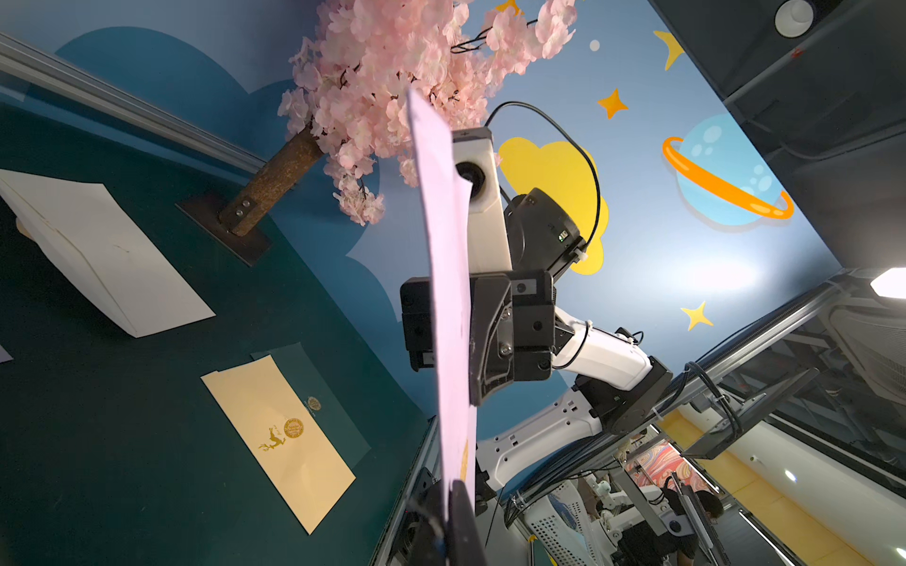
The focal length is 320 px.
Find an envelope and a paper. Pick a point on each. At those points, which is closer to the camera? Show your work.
Envelope: at (309, 474), depth: about 41.8 cm
Paper: at (71, 215), depth: about 36.2 cm
Compare the depths: 36.2 < 41.8
Answer: paper
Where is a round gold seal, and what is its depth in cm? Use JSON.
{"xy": [294, 427], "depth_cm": 44.2}
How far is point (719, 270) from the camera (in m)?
0.701
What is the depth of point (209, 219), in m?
0.554
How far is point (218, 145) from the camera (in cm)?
57.3
